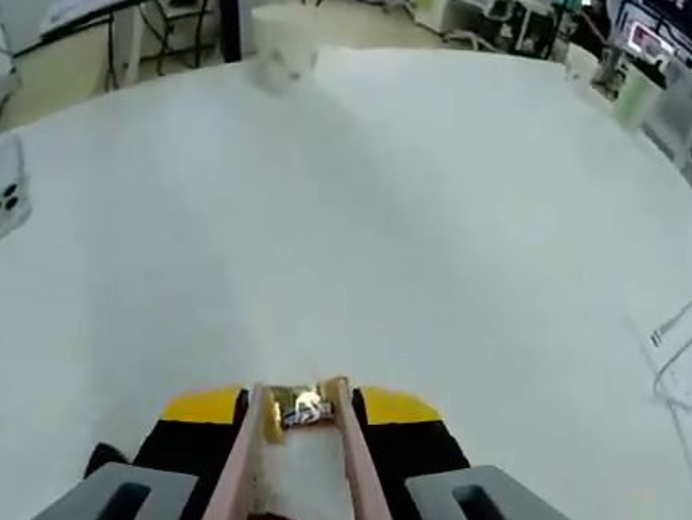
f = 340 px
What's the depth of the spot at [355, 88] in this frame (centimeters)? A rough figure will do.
33 cm
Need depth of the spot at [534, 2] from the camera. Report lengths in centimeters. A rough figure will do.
227 cm
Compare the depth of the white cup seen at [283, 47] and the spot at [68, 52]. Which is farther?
the spot at [68, 52]
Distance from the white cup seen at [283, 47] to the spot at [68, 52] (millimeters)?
3731 mm
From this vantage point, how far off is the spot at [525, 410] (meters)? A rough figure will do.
0.16 m
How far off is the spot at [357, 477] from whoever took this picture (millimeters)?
67 mm
